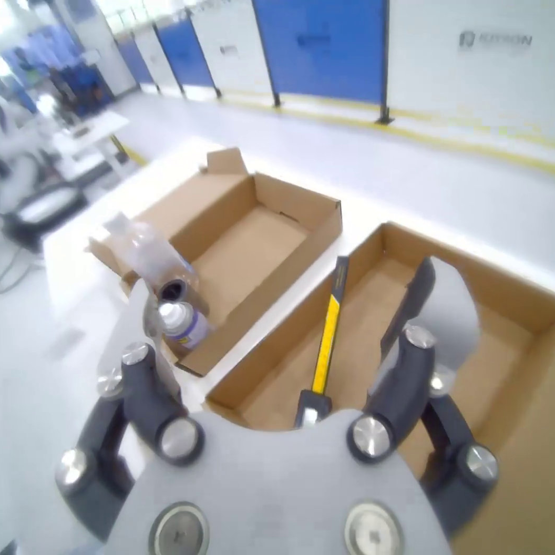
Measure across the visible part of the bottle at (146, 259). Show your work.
True size ≈ 6.6 cm
Endpoints: (135, 271), (166, 239)
Apparent size = sqrt((166 - 135)^2 + (271 - 239)^2) = 45 px
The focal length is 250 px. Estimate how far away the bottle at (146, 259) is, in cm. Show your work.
Depth = focal length * true size / apparent size = 250 * 6.6 / 45 = 36.7 cm
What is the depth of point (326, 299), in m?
0.329
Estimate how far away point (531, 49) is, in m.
1.209
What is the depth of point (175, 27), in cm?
342.7
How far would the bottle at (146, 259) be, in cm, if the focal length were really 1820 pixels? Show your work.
Depth = focal length * true size / apparent size = 1820 * 6.6 / 45 = 266.9 cm
